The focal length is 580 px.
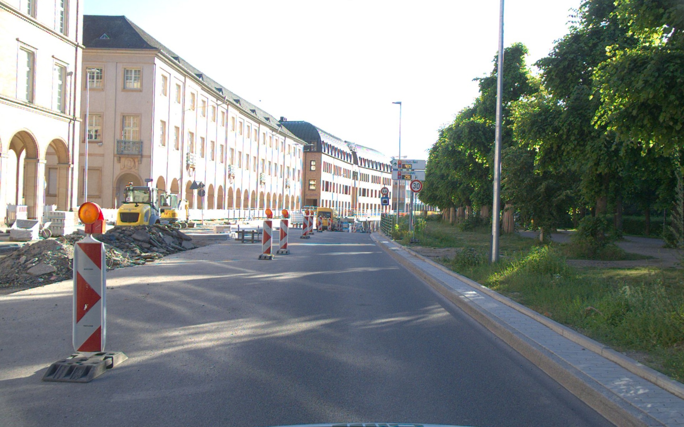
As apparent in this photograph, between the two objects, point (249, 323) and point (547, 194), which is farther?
point (547, 194)

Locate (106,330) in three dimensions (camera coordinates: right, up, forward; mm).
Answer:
(-2337, -1116, 5580)

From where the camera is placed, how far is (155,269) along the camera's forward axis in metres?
14.3

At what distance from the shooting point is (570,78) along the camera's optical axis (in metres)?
21.3

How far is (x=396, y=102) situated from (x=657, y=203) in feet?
57.6

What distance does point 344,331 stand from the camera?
7.49 m

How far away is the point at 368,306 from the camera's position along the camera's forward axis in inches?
380

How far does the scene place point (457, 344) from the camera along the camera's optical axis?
6897 millimetres

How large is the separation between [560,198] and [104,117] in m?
35.8

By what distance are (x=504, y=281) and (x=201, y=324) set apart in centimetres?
598

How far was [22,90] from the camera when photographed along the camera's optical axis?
94.8 ft

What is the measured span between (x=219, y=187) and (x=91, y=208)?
2860 centimetres

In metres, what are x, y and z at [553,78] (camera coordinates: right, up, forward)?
(7.76, 4.74, 21.69)

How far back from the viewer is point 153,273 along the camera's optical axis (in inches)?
532

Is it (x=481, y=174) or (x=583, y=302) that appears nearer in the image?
(x=583, y=302)

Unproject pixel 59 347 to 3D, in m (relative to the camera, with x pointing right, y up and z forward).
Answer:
(-3.17, -1.44, 6.32)

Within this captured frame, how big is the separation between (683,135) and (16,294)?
15488mm

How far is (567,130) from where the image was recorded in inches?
811

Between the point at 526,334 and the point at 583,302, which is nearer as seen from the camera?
the point at 526,334

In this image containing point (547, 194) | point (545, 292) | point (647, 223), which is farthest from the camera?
point (647, 223)

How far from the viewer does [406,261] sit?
58.6ft

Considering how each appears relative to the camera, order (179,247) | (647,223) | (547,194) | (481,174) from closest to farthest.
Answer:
1. (179,247)
2. (547,194)
3. (481,174)
4. (647,223)

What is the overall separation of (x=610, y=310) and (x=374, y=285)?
579cm
